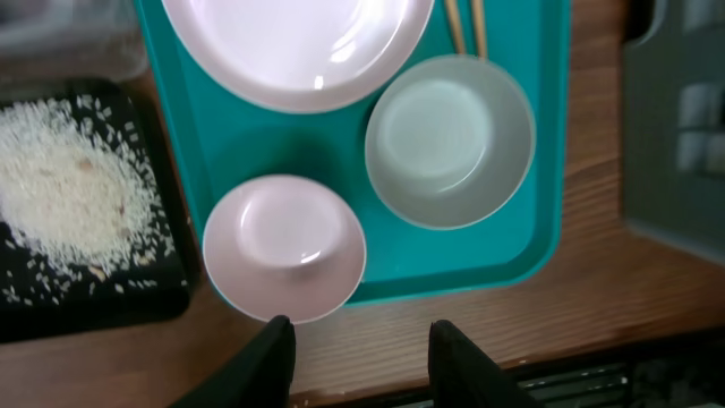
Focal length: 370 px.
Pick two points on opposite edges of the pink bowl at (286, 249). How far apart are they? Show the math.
Actual size ≈ 11.9 cm
Edge pixels: (203, 249), (365, 249)
Size in pixels = 365 - 203 = 162 px
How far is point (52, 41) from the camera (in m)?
0.257
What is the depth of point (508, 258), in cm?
33.7
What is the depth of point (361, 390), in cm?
37.4
